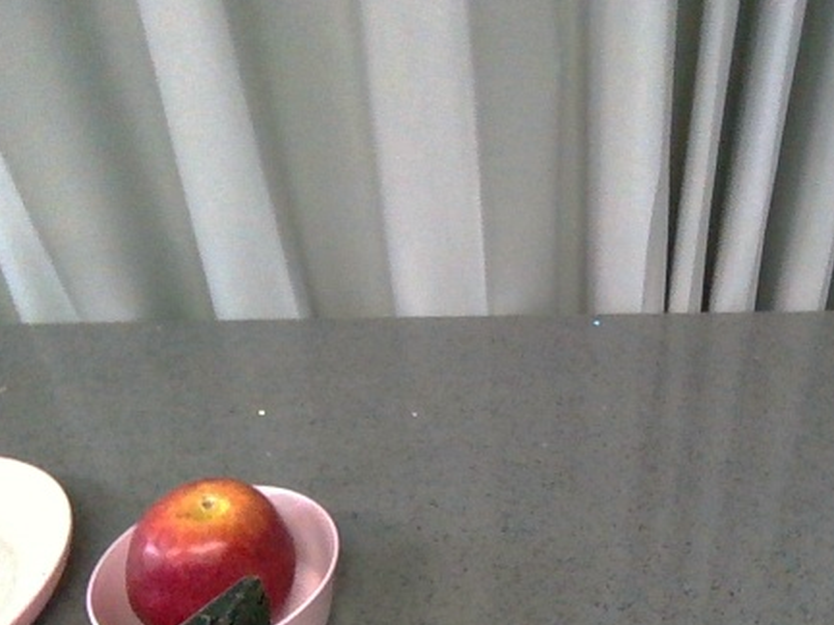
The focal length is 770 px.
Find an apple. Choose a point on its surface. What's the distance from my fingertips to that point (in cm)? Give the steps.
Where the fingertips would meet: at (584, 600), depth ≈ 10.0 cm
Apple: at (211, 533), depth ≈ 35.5 cm
Ahead = object depth − fingertip depth = 35.5 − 10.0 = 25.5 cm
Right of the fingertips ≈ -15.3 cm
Down from the fingertips ≈ 2.7 cm
Distance = √(ahead² + right² + down²) = √(25.5² + (-15.3)² + 2.7²) = 29.9 cm
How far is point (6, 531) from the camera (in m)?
0.47
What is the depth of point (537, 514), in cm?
48.7
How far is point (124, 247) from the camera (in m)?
0.72
